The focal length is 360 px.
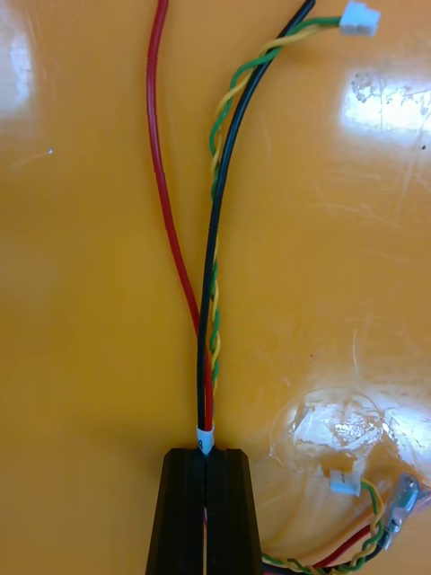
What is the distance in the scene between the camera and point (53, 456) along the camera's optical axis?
100 mm

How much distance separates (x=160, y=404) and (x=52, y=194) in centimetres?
6.0

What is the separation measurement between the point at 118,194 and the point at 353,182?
5.3cm

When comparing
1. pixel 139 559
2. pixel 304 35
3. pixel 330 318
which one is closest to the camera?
pixel 304 35

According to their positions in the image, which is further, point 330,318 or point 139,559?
point 139,559

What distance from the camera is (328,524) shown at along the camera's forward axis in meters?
0.11

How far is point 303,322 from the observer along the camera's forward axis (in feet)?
0.30

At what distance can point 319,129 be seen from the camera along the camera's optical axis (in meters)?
0.08

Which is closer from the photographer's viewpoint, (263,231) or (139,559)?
(263,231)

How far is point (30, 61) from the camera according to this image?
70 mm

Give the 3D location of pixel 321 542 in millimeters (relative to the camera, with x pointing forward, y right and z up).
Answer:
(117, 38, -85)

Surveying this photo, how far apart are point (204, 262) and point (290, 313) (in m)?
0.03

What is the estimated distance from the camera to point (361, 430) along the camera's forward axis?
0.336 ft

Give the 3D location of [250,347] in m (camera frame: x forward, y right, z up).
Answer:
(0.092, 0.011, -0.016)

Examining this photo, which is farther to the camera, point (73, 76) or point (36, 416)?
point (36, 416)

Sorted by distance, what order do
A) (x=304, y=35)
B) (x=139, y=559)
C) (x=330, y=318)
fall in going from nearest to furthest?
(x=304, y=35) < (x=330, y=318) < (x=139, y=559)

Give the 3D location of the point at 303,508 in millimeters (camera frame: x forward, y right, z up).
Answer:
(111, 30, -70)

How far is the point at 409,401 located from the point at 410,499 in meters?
0.04

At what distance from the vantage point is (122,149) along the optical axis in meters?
0.08

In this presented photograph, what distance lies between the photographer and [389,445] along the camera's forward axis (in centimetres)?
10.5

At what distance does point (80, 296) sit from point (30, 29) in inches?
2.17

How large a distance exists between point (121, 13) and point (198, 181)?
3.5 centimetres

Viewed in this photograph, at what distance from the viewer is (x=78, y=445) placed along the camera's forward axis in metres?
0.10
